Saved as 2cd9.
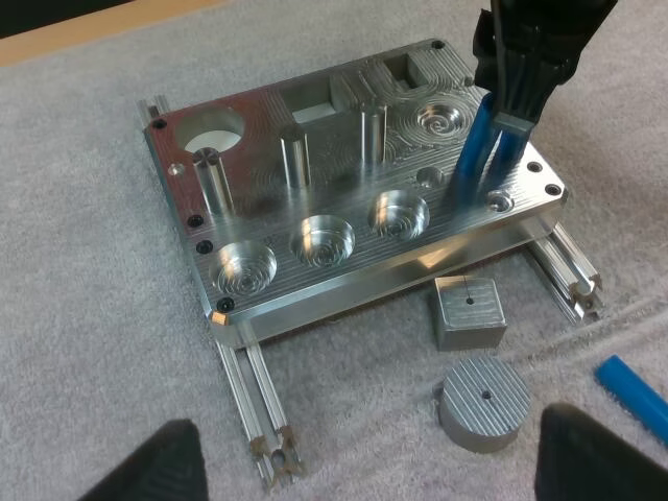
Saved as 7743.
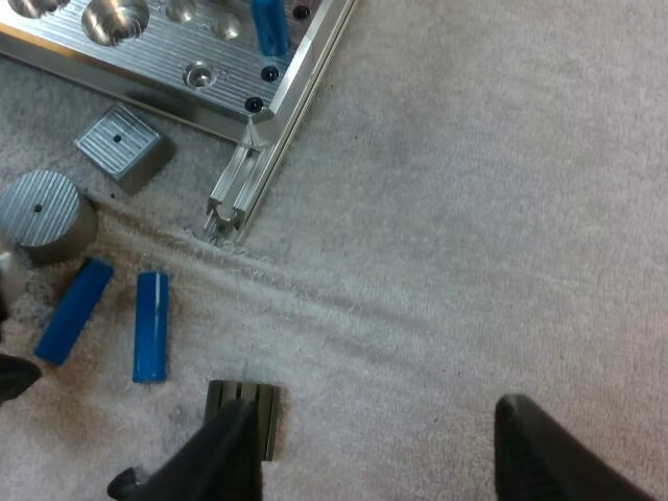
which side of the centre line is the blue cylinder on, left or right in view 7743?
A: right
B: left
B
